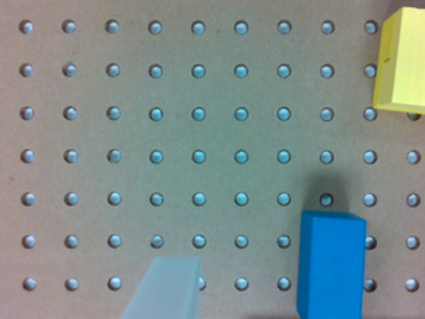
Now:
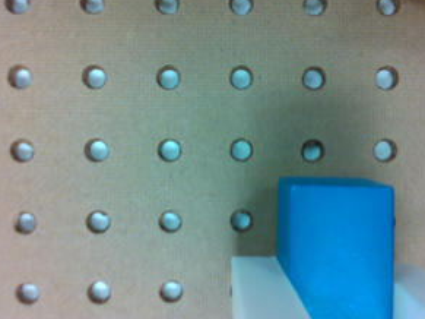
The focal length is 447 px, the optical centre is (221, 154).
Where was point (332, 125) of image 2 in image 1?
[338, 184]
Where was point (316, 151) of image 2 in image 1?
[328, 200]
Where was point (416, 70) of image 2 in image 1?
[388, 153]
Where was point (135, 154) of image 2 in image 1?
[221, 201]
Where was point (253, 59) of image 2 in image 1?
[291, 146]
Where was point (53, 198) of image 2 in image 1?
[173, 227]
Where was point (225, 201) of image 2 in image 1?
[274, 229]
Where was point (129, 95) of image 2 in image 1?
[218, 167]
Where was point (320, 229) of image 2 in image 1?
[331, 247]
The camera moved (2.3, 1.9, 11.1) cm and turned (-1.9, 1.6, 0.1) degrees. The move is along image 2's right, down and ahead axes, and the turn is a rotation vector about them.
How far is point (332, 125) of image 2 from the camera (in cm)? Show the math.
In image 1: (338, 184)
Lens distortion: small
With the camera's turn undone = (338, 184) rotated by (1.9, -1.6, -0.1) degrees = (325, 169)
Parallax in y = 169 − 125 = 44 px
Pixels from centre = 169 − 154 = 15 px
Depth = (focal length × move down − pixels from centre × move ahead) ÷ parallax = (447 × 1.9 − 15 × 11.1) ÷ 44 = (849.3 − 166.5) ÷ 44 = 682.8 ÷ 44 = 15.5 cm
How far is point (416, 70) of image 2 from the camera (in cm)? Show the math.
In image 1: (388, 153)
Lens distortion: small
With the camera's turn undone = (388, 153) rotated by (1.9, -1.6, -0.1) degrees = (374, 138)
Parallax in y = 138 − 70 = 68 px
Pixels from centre = 138 − 154 = -16 px
Depth = (focal length × move down − pixels from centre × move ahead) ÷ parallax = (447 × 1.9 − (-16) × 11.1) ÷ 68 = (849.3 − (-177.6)) ÷ 68 = 1026.9 ÷ 68 = 15.1 cm
